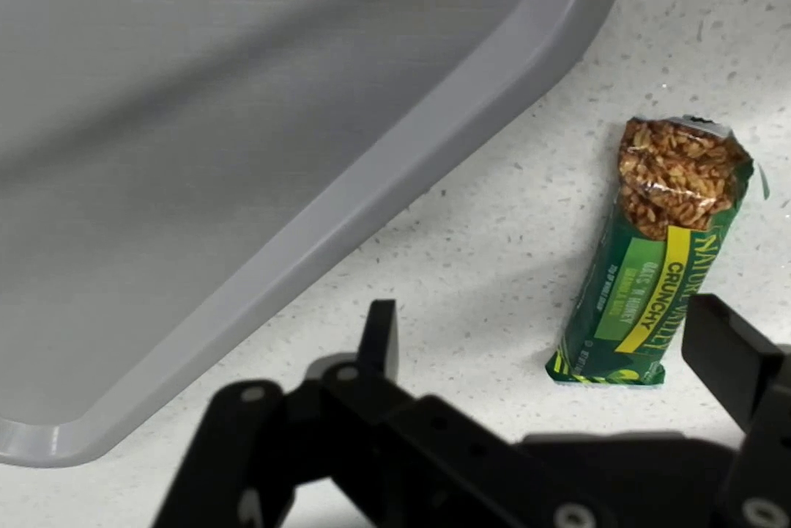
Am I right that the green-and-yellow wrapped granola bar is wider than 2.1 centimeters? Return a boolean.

True

